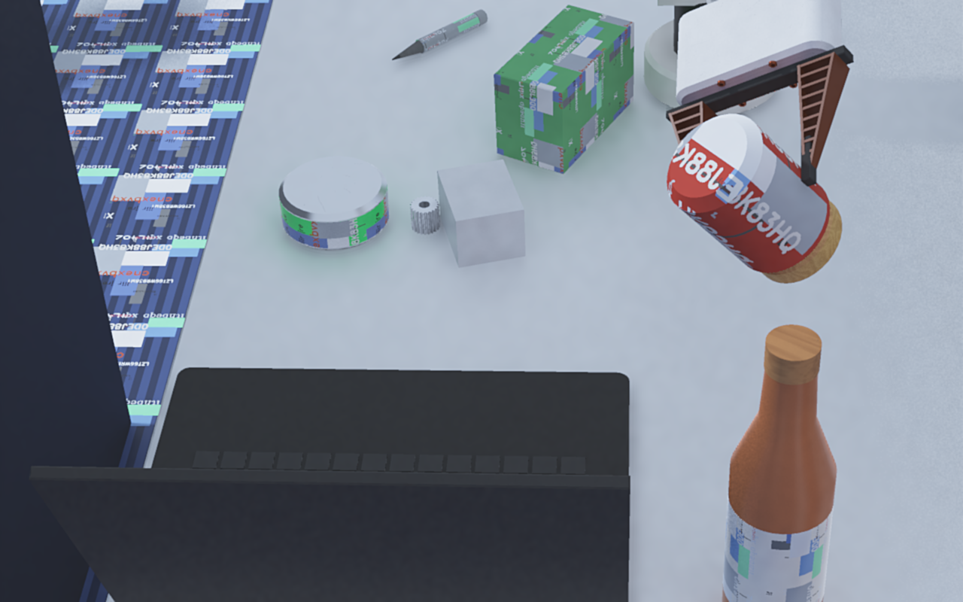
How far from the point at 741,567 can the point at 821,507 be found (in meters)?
0.066

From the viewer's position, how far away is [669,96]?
159.4 cm

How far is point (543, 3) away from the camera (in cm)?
174.6

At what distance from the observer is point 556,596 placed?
1.143 metres

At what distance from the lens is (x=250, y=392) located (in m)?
1.329

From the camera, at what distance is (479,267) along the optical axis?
1.447 m

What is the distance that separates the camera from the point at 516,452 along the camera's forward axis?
1.271 meters

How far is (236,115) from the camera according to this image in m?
2.951

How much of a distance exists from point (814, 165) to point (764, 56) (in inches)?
3.12

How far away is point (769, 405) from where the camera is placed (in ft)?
3.378

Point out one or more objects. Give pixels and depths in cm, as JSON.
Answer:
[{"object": "block", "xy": [481, 213], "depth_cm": 142.6}, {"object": "marker", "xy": [445, 34], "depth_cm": 169.1}]

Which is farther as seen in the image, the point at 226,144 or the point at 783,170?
the point at 226,144

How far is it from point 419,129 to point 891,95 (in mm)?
400

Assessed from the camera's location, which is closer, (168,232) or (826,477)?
(826,477)

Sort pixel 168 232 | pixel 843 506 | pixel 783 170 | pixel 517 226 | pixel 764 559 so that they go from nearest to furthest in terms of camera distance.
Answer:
1. pixel 783 170
2. pixel 764 559
3. pixel 843 506
4. pixel 517 226
5. pixel 168 232

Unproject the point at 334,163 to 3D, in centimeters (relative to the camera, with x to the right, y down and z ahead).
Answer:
(-11.6, -10.9, 150.0)

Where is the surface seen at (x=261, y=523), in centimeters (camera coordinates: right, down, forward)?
(-12.3, 12.4, 105.7)

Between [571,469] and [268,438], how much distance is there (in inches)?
8.20
